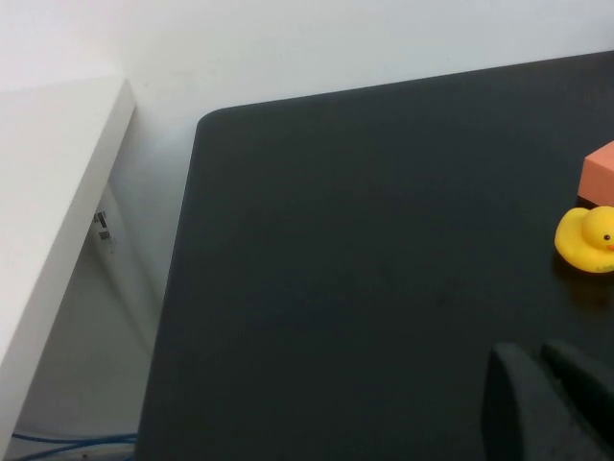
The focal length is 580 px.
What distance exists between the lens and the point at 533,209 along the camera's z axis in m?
0.491

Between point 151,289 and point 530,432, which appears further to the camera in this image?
point 151,289

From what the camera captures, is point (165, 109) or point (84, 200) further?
point (165, 109)

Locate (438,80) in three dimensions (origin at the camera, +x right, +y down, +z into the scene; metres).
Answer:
(0.156, -0.188, 0.706)

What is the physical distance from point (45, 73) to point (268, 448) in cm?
54.7

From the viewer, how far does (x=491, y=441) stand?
110mm

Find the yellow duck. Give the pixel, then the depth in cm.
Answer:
[587,240], 42.1 cm

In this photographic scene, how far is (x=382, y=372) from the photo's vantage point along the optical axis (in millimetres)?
381

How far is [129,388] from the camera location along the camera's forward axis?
1.072 metres

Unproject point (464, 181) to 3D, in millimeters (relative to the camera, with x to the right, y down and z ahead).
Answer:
(142, -49, 536)

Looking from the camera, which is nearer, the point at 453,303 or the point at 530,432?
the point at 530,432

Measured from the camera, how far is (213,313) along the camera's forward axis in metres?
0.442

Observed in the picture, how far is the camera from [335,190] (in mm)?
551

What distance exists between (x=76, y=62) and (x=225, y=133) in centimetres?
19.4

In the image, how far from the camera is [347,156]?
1.960 feet

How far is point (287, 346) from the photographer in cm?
40.8

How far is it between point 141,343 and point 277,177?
53.7 cm

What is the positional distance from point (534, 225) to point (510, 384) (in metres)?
0.407
